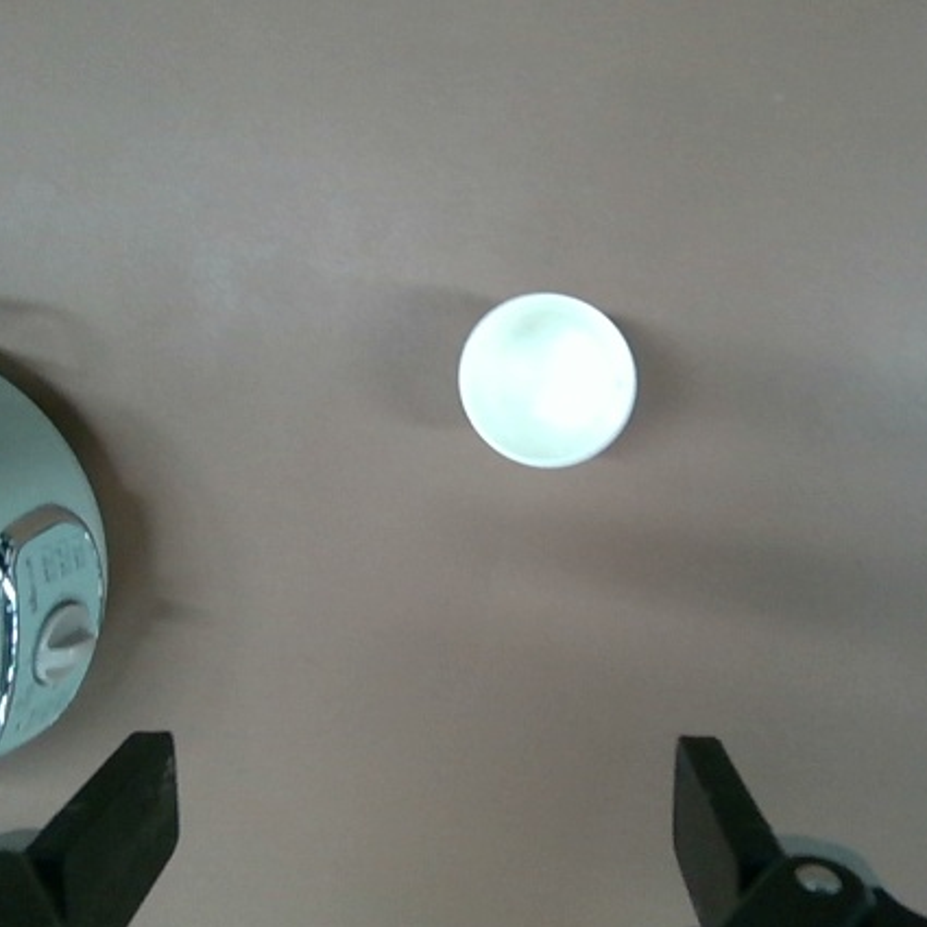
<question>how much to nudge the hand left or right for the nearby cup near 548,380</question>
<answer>0.042 m right</answer>
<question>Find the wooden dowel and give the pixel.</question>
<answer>The camera can't see the wooden dowel from here.</answer>
